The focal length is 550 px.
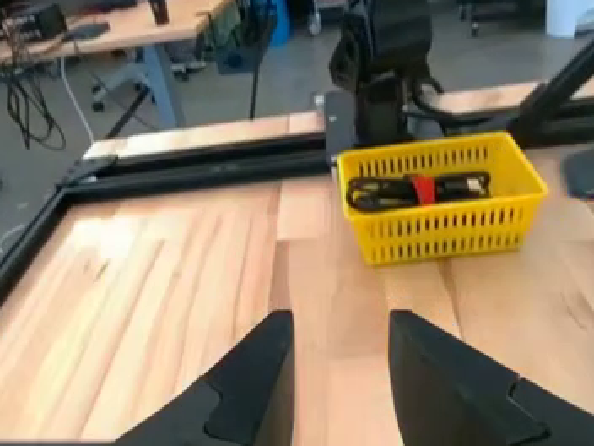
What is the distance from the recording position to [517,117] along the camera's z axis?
0.561m

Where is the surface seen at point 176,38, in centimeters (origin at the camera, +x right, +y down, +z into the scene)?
(-36.9, -56.3, 168.5)

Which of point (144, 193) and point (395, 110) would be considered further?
point (144, 193)

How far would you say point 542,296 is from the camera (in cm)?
39.5

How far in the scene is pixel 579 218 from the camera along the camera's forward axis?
1.527 ft

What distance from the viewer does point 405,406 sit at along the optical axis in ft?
0.298

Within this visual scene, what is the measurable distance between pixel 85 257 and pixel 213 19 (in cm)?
146.9

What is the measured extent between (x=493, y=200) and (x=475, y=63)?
3.107 m

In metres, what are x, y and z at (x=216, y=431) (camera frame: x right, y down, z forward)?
(-0.009, 0.023, 0.060)

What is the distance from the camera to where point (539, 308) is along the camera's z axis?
38.5 cm

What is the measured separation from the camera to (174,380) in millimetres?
380

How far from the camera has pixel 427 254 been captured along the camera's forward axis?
44.3 centimetres

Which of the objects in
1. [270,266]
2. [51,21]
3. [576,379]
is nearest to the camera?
[576,379]

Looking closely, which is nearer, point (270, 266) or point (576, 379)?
point (576, 379)

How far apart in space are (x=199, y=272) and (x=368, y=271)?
14.9cm

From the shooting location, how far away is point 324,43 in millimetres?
4042

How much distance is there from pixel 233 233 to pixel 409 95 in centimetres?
23.0

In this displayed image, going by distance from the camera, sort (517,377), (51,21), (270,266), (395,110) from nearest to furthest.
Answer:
(517,377), (270,266), (395,110), (51,21)

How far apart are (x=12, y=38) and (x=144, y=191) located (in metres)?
1.572

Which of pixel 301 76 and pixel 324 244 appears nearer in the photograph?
pixel 324 244

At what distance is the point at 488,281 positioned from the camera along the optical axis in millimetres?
417

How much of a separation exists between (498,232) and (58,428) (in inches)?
13.78

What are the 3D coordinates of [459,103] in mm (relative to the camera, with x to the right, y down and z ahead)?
(211, -154, 716)
